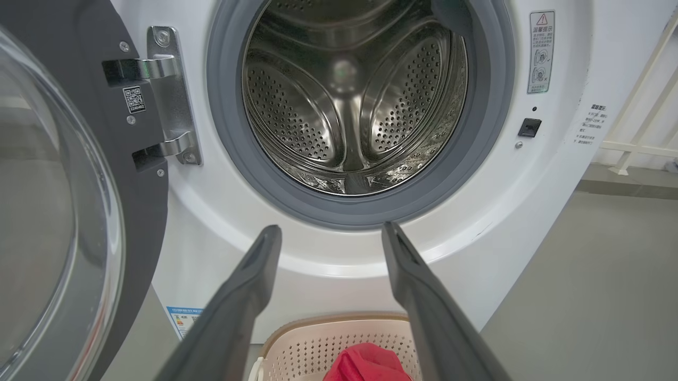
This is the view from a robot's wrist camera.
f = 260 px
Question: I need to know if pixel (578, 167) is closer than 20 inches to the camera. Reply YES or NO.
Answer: YES

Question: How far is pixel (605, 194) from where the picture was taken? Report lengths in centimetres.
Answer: 104.7 centimetres

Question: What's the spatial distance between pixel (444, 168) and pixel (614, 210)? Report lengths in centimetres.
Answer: 115.8 centimetres

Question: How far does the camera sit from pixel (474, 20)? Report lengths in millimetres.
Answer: 226 millimetres

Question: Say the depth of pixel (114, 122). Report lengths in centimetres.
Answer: 18.3 centimetres

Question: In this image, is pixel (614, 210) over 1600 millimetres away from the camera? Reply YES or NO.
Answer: NO

